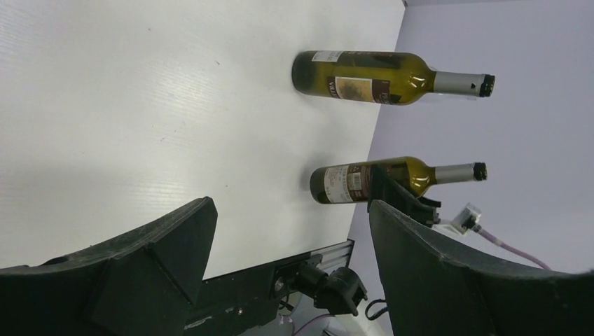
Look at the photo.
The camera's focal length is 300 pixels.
does the bottle at (x=382, y=77) fall within 15 cm of gripper tips
a. No
b. Yes
Answer: a. No
